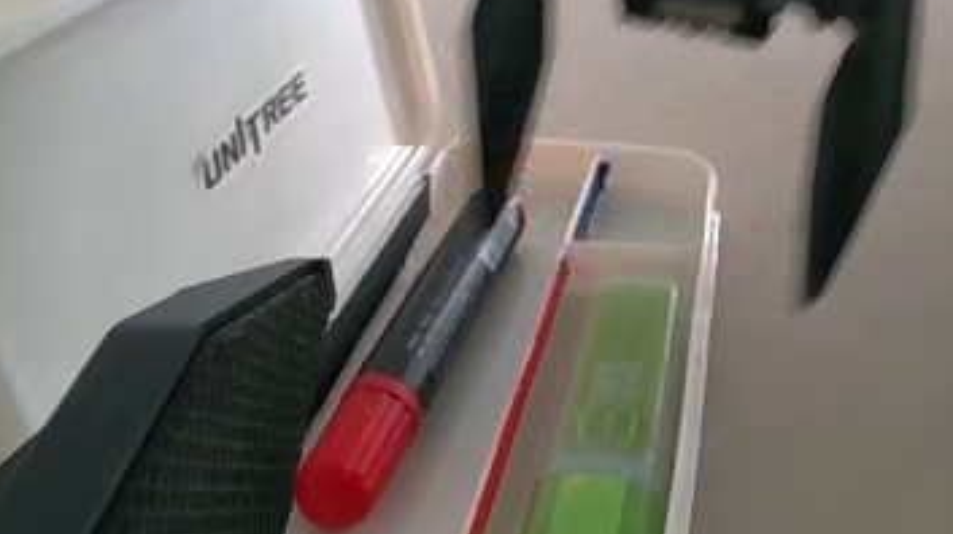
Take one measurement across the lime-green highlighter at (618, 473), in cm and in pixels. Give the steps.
Real size ≈ 2.7 cm
Edge pixels: (548, 462), (665, 481)
Apparent size = sqrt((665 - 548)^2 + (481 - 462)^2) = 119 px
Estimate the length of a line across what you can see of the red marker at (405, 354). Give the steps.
Real size ≈ 1.8 cm
Edge pixels: (381, 340), (442, 376)
Apparent size = sqrt((442 - 381)^2 + (376 - 340)^2) = 71 px
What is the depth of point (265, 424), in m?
0.09
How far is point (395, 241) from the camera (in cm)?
32.4
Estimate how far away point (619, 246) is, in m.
0.33
